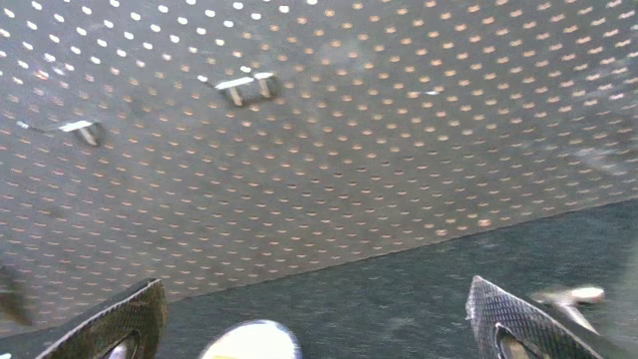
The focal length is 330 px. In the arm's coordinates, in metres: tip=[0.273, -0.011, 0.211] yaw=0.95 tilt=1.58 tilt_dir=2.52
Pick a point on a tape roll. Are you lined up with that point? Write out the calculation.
Tape roll: at (249, 342)
Where the gripper would land if lowered straight down: below the picture
Offset right in the picture ~ -0.106 m
Offset up in the picture ~ 0.117 m
Picture right, in the arm's axes = (cos(yaw), sin(yaw)) = (cos(0.95), sin(0.95)) = (0.582, 0.813)
Picture up, in the arm's axes = (-sin(yaw), cos(yaw)) = (-0.813, 0.582)
Move = offset right * picture right + offset up * picture up = -0.106 * (0.582, 0.813) + 0.117 * (-0.813, 0.582) = (-0.157, -0.018) m
New position = tip + move = (0.273, -0.011) + (-0.157, -0.018) = (0.116, -0.029) m
Distance to move = sqrt((-0.157)**2 + (-0.018)**2) = 0.158 m
Lined up (within 0.02 m)? 0.158 >= 0.02, so no
